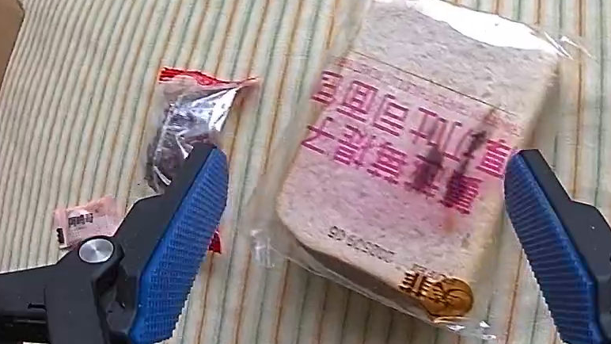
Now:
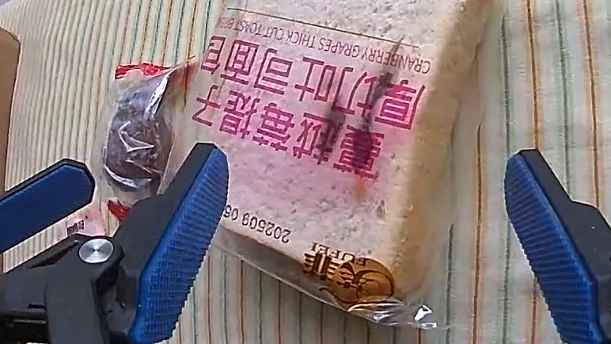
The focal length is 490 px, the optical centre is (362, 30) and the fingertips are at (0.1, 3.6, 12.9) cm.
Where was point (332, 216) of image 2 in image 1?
[419, 243]
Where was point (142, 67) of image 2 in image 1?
[195, 75]
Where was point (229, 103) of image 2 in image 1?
[344, 136]
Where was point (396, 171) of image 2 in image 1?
[483, 211]
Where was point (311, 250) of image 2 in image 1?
[411, 270]
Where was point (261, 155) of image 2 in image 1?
[355, 184]
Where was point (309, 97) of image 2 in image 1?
[421, 141]
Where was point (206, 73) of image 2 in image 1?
[320, 104]
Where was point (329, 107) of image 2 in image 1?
[439, 153]
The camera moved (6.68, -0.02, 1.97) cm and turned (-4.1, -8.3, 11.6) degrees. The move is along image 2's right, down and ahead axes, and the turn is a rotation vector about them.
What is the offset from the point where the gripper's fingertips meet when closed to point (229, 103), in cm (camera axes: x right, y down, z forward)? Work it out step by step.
In image 1: (344, 136)
Lens distortion: small
Without the rotation = (344, 136) rotated by (4.1, 8.3, -11.6) degrees = (433, 95)
Disparity in x = 433 − 229 = 204 px
Pixels from centre = 433 − 362 = 71 px
Depth = (focal length × move right − pixels from centre × move ahead) ÷ disparity = (490 × 6.68 − 71 × 1.97) ÷ 204 = (3273.2 − 139.87) ÷ 204 = 3133.33 ÷ 204 = 15.4 cm
Right of the camera ≈ -4.3 cm
Down from the camera ≈ 2.4 cm
Offset = (right, down, depth) − fingertips = (-4.3, 2.4, 15.4) − (0.1, 3.6, 12.9) = (-4.4, -1.2, 2.5) cm
Between the fingers? no
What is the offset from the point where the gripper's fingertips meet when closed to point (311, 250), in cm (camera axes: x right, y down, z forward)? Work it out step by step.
In image 1: (411, 270)
Lens distortion: significant, but it mostly cancels in the depth
Without the rotation = (411, 270) rotated by (4.1, 8.3, -11.6) degrees = (526, 213)
Disparity in x = 526 − 311 = 215 px
Pixels from centre = 526 − 362 = 164 px
Depth = (focal length × move right − pixels from centre × move ahead) ÷ disparity = (490 × 6.68 − 164 × 1.97) ÷ 215 = (3273.2 − 323.08) ÷ 215 = 2950.12 ÷ 215 = 13.7 cm
Right of the camera ≈ -1.5 cm
Down from the camera ≈ 6.7 cm
Offset = (right, down, depth) − fingertips = (-1.5, 6.7, 13.7) − (0.1, 3.6, 12.9) = (-1.6, 3.1, 0.8) cm
Between the fingers? no
